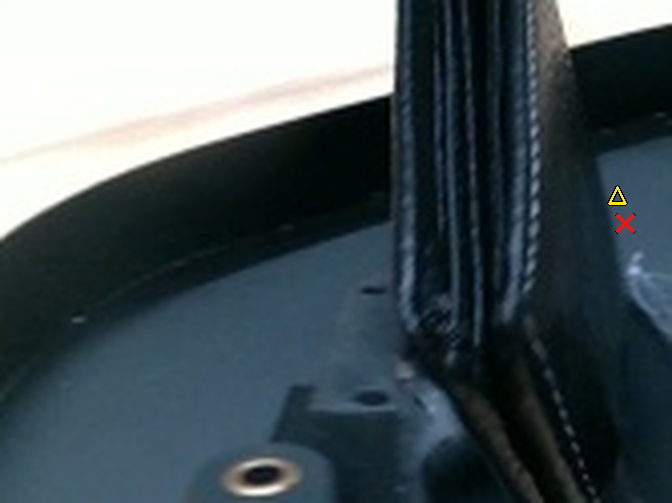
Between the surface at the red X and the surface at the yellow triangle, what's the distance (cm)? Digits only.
1.2
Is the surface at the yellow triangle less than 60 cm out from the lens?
Yes.
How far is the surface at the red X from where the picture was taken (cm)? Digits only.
22.1
